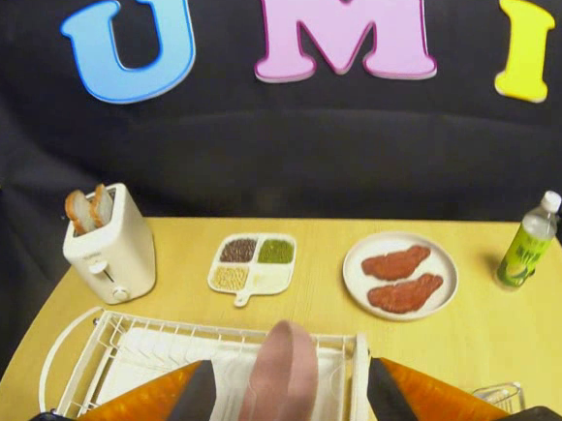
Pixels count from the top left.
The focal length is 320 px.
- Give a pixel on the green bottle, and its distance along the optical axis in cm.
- (527,245), 39cm
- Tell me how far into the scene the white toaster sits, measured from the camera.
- roughly 45cm
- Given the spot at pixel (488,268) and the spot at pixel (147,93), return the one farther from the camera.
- the spot at pixel (147,93)
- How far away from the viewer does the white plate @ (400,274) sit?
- roughly 50cm
